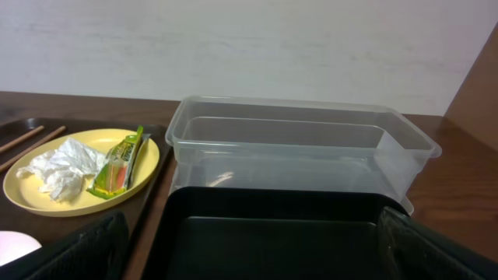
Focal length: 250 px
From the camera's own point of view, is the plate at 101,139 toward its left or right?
Left.
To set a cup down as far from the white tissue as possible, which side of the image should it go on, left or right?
Right.
